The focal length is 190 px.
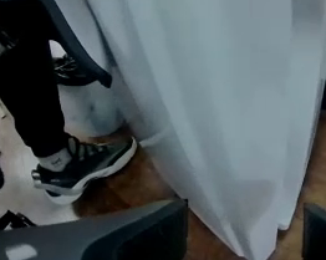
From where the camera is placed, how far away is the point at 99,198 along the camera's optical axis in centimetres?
49.3

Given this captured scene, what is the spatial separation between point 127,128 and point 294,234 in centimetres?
54.5

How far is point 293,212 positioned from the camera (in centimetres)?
24.3

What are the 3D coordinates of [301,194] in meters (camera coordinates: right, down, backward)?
(0.249, 0.135, -0.282)

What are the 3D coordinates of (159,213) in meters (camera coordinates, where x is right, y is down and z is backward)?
(-0.003, 0.035, -0.081)

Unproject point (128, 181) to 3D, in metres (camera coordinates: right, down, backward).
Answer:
(-0.088, 0.124, -0.494)

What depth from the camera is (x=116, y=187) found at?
0.496m

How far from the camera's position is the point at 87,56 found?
0.416ft

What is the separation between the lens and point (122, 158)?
1.691 ft

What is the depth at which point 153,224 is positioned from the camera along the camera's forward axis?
0.243 ft

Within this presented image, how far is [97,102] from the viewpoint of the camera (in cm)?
60.7

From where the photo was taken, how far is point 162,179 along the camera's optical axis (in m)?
0.454

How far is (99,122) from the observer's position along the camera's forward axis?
0.649m

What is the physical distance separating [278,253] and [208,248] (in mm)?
119
